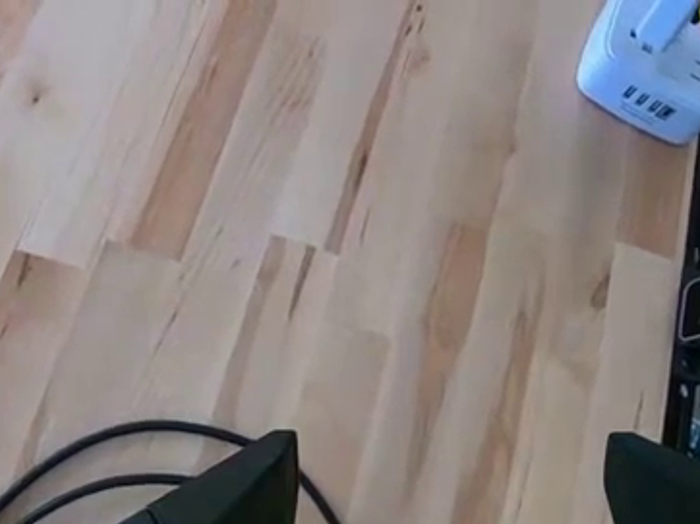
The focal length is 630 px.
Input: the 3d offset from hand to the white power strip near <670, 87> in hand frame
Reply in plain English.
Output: 17.2 centimetres right, 8.0 centimetres up and 35.7 centimetres forward from the fingertips.
